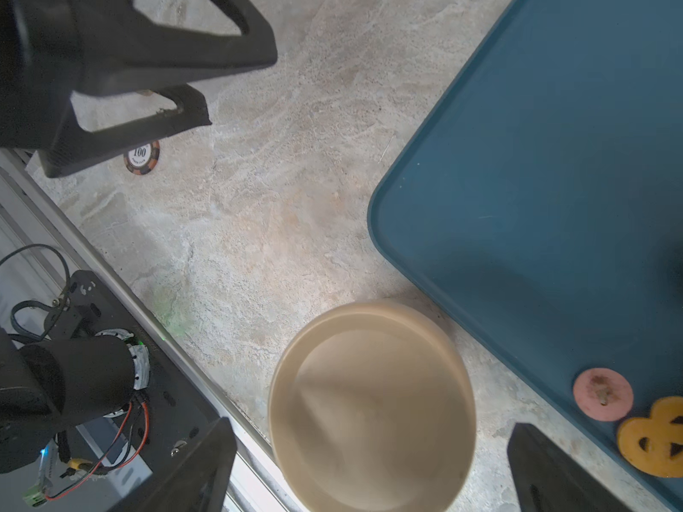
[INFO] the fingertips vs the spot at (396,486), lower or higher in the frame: higher
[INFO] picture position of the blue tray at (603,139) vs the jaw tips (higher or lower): higher
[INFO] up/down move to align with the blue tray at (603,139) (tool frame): 7.6 cm up
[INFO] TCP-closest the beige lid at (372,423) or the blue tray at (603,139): the beige lid
